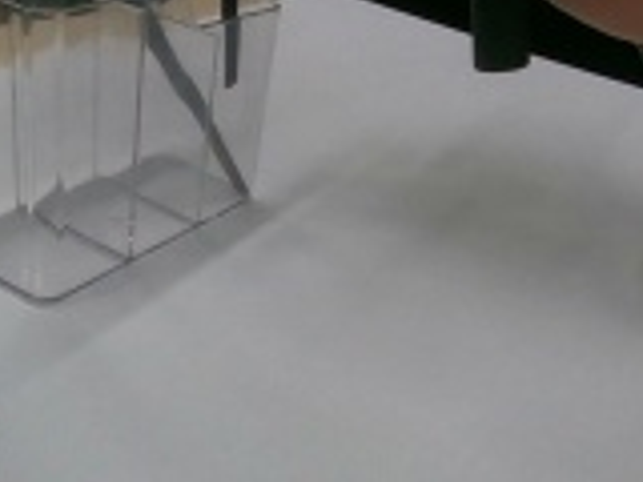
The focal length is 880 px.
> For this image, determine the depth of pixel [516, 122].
0.538 metres
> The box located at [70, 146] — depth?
0.280 metres
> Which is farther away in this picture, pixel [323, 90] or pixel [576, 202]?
pixel [323, 90]
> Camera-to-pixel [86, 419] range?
0.254 metres
